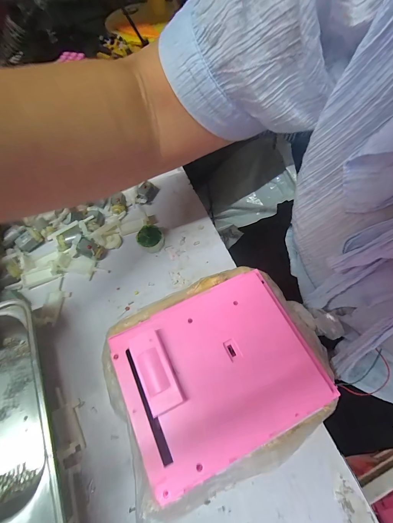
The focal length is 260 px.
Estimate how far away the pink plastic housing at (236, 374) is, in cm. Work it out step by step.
Opposite edges: (135, 437), (322, 346)
Actual span ≈ 17.1 cm
Apparent span = √((322 - 135)² + (437 - 346)²) = 208 px
Distance from the camera = focal length × actual span / apparent span = 260 × 17.1 / 208 = 21.4 cm
